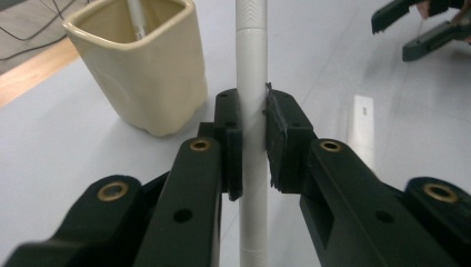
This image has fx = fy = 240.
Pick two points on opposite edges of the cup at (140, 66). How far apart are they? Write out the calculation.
Real span: about 9.5 cm
Opposite edges: (92, 73), (204, 57)
Span in the image = sqrt((204 - 92)^2 + (73 - 57)^2) = 113 px
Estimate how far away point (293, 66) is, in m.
0.307
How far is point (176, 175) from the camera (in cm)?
6.7
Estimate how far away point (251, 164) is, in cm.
10.0
